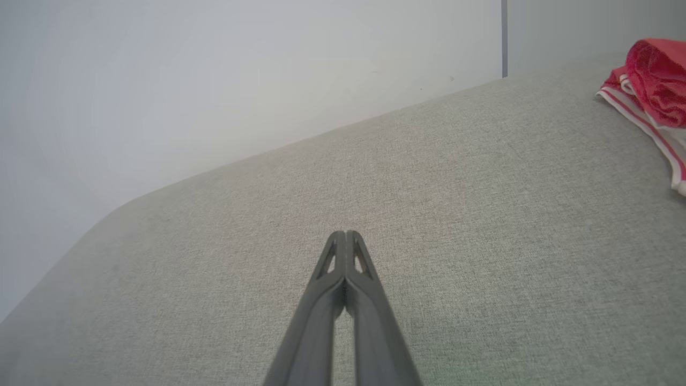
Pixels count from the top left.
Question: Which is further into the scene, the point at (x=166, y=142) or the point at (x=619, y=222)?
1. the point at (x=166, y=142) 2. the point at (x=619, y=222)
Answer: 1

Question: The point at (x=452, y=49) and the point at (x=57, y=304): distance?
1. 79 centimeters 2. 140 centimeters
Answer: 1

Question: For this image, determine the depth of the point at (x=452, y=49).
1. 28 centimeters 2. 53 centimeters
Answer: 2

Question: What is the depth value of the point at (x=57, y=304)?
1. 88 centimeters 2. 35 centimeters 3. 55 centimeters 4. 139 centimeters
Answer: 2

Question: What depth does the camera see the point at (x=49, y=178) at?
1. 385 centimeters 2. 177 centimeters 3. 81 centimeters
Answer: 3

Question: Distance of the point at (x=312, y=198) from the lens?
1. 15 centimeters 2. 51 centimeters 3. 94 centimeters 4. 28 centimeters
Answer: 4

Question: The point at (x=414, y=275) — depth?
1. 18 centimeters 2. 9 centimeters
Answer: 1

